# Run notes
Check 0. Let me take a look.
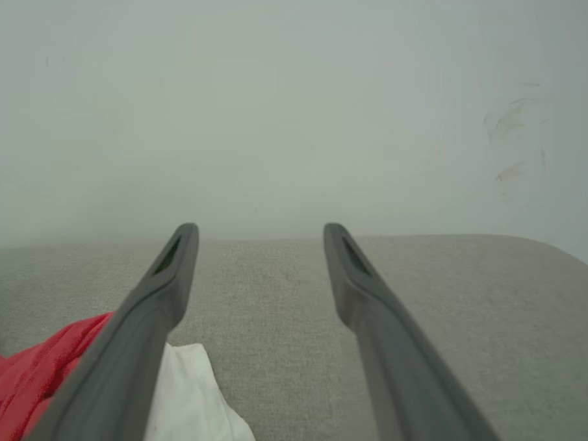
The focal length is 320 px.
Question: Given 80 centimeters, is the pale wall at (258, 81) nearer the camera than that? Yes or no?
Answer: yes

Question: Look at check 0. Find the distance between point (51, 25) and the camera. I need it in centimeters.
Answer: 42.8

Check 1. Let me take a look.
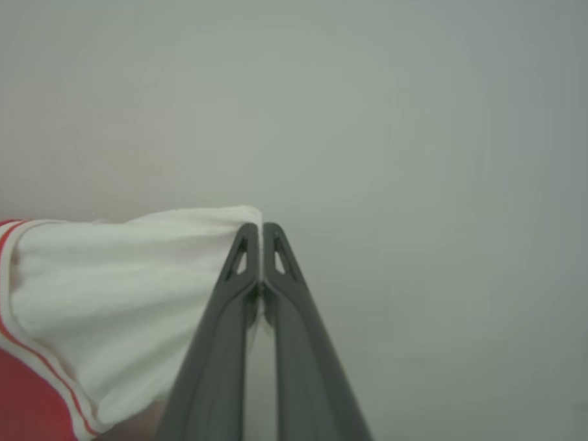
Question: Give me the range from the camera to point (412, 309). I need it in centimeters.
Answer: 29.2

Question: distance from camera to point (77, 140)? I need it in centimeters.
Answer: 20.4

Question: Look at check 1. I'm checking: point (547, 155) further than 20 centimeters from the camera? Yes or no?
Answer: yes

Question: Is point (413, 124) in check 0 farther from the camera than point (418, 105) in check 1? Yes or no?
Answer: yes

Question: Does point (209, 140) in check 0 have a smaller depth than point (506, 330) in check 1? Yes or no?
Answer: no

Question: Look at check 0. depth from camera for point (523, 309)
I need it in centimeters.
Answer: 30.1

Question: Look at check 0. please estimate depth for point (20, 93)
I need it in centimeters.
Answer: 46.7

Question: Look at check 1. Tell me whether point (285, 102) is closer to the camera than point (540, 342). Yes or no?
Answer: yes

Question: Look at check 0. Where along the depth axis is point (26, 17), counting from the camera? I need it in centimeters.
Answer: 42.0

